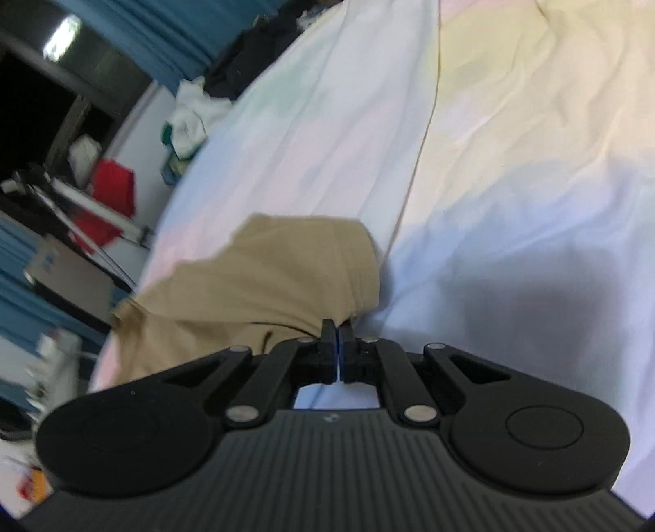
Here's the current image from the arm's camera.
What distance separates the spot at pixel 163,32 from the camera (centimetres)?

94.5 centimetres

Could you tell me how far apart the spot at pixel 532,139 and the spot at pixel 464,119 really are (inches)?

2.1 inches

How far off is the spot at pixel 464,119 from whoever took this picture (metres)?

0.177 metres

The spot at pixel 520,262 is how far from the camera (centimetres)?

12.1 centimetres

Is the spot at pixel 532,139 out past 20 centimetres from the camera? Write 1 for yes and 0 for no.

0

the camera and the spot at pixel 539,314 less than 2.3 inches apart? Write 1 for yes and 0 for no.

0

